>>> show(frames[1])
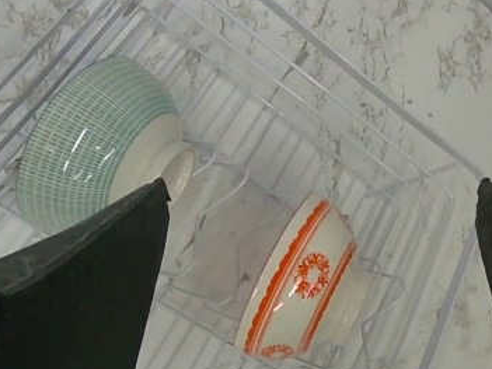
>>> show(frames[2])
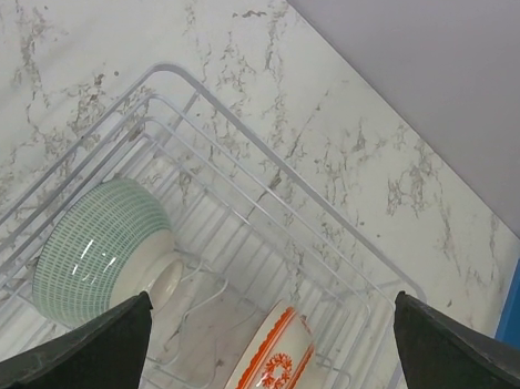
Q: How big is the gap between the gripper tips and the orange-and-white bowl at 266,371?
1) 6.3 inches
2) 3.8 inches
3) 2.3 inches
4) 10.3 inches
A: 1) 6.3 inches
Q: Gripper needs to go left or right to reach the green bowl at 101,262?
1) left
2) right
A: 1) left
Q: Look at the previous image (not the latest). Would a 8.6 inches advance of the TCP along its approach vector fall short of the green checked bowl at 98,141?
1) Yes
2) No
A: 2) No
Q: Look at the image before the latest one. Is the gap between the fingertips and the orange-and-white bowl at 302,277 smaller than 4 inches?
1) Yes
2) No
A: 2) No
